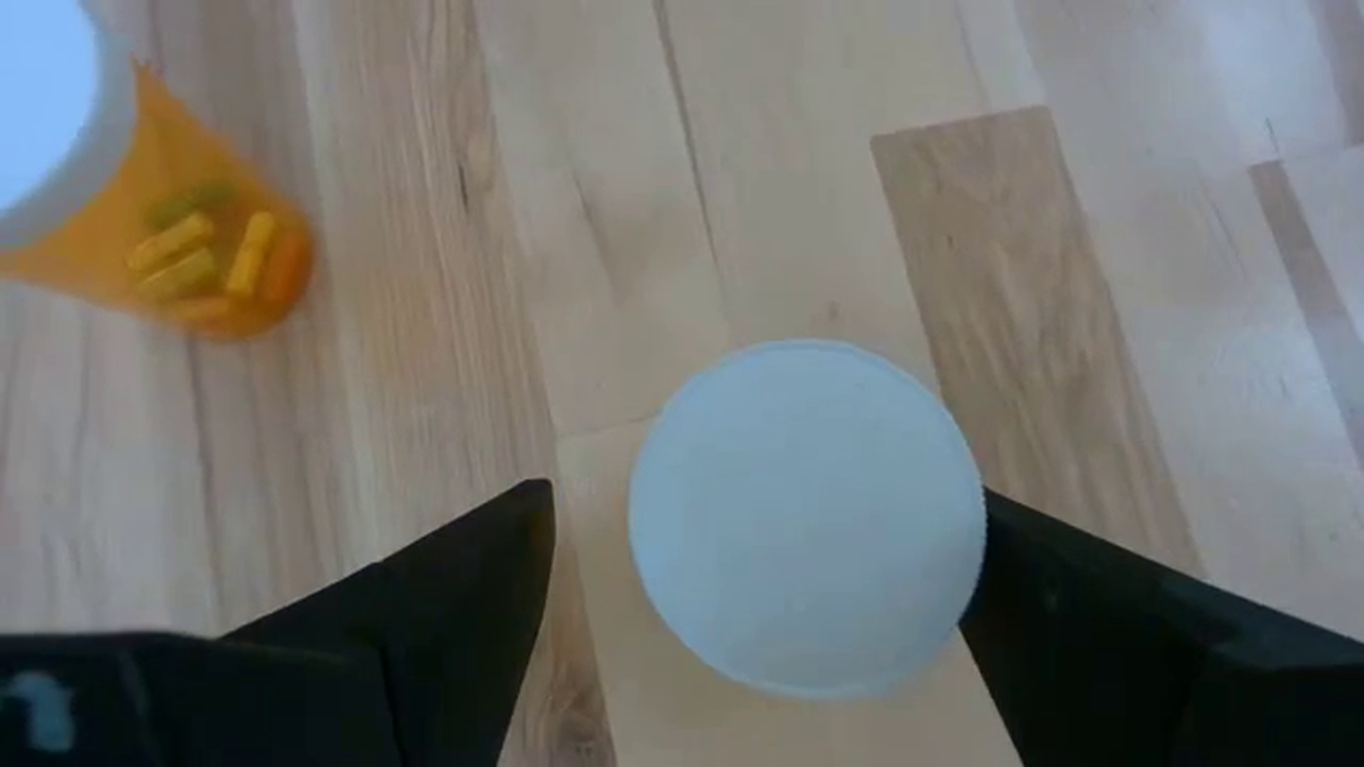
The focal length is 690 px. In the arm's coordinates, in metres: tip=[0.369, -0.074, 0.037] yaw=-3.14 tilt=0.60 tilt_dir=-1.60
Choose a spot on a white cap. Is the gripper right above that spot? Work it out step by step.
White cap: pixel (806, 497)
Spot straight below the gripper: (750, 510)
Offset right in the picture ≈ 0.004 m
Offset up in the picture ≈ 0.000 m
Picture right, in the arm's axes = (cos(yaw), sin(yaw)) = (cos(-3.14), sin(-3.14)) = (-1.000, -0.002)
Picture up, in the arm's axes = (-sin(yaw), cos(yaw)) = (0.002, -1.000)
Move = offset right × picture right + offset up × picture up = 0.004 × (-1.000, -0.002) + 0.000 × (0.002, -1.000) = (-0.004, 0.000) m
Target = tip + move = (0.369, -0.074) + (-0.004, 0.000) = (0.365, -0.074) m
Distance to move = √((-0.004)² + 0.000²) = 0.004 m
Lined up (within 0.02 m)? 0.004 < 0.02, so yes
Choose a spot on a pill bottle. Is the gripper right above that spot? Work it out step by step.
Pill bottle: pixel (150, 226)
Spot straight below the gripper: (750, 510)
Offset right in the picture ≈ -0.097 m
Offset up in the picture ≈ 0.044 m
Picture right, in the arm's axes = (cos(yaw), sin(yaw)) = (cos(-3.14), sin(-3.14)) = (-1.000, -0.002)
Picture up, in the arm's axes = (-sin(yaw), cos(yaw)) = (0.002, -1.000)
Move = offset right × picture right + offset up × picture up = -0.097 × (-1.000, -0.002) + 0.044 × (0.002, -1.000) = (0.097, -0.044) m
Target = tip + move = (0.369, -0.074) + (0.097, -0.044) = (0.466, -0.118) m
Distance to move = √(0.097² + (-0.044)²) = 0.107 m
Lined up (within 0.02 m)? 0.107 ≥ 0.02, so no
